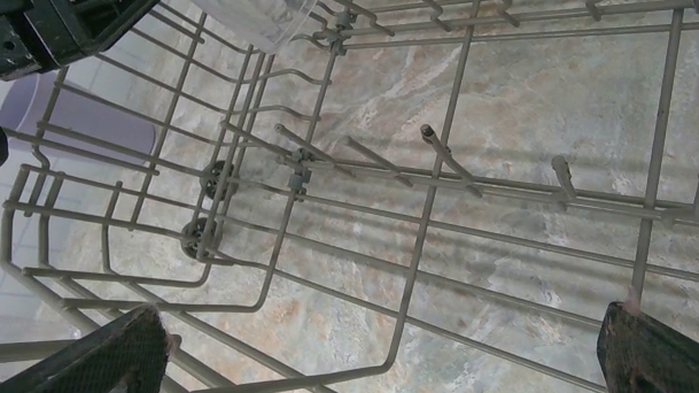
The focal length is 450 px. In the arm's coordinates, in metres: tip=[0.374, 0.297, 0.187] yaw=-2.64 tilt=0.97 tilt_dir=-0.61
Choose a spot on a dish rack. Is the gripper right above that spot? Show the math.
Dish rack: pixel (300, 324)
Going straight down, the gripper lands at: (566, 337)
Error right in the image ≈ -0.181 m
Error up in the image ≈ 0.010 m
Image right, in the arm's axes = (cos(yaw), sin(yaw)) = (cos(-2.64), sin(-2.64)) = (-0.877, -0.481)
Image up, in the arm's axes = (-sin(yaw), cos(yaw)) = (0.481, -0.877)
Move = error right × image right + error up × image up = -0.181 × (-0.877, -0.481) + 0.010 × (0.481, -0.877) = (0.164, 0.078) m
New position = tip + move = (0.374, 0.297) + (0.164, 0.078) = (0.538, 0.375) m
Distance to move = √(0.164² + 0.078²) = 0.182 m
Lined up (within 0.02 m)? 0.182 ≥ 0.02, so no
